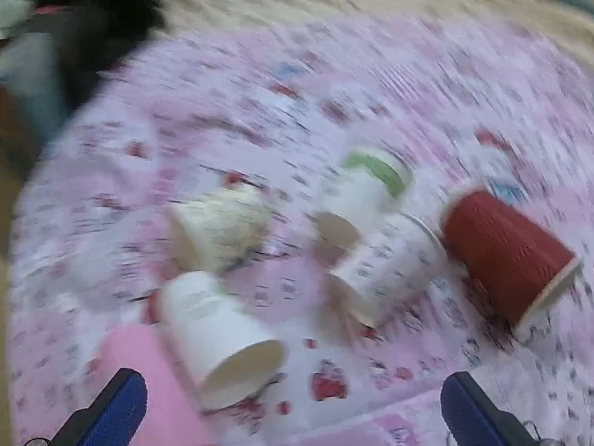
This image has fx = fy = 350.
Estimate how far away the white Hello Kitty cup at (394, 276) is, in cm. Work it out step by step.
Real size ≈ 5.5 cm
Opposite edges: (362, 242), (414, 297)
Size in pixels = √((414 - 362)² + (297 - 242)²) = 76 px
Distance from the camera = focal length × real size / size in pixels = 350 × 5.5 / 76 = 25.3 cm
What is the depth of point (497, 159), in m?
0.370
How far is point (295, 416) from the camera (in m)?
0.237
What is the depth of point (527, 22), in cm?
65.7
